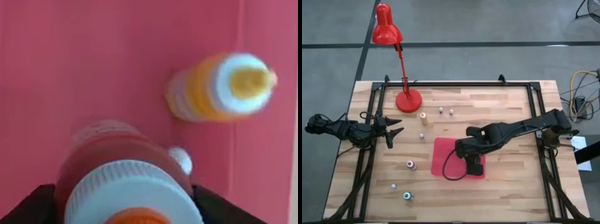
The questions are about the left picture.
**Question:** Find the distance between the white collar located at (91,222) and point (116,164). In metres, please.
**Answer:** 0.014 m.

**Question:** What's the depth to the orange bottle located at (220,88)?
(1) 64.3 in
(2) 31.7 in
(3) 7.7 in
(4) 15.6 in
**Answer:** (3)

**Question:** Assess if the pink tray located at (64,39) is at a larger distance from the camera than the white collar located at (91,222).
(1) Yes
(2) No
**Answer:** (1)

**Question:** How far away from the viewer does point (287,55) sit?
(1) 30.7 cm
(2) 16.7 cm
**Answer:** (1)

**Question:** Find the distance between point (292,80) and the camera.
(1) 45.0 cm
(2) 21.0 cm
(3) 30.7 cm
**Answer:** (3)

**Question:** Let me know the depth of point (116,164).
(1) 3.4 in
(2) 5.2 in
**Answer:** (1)

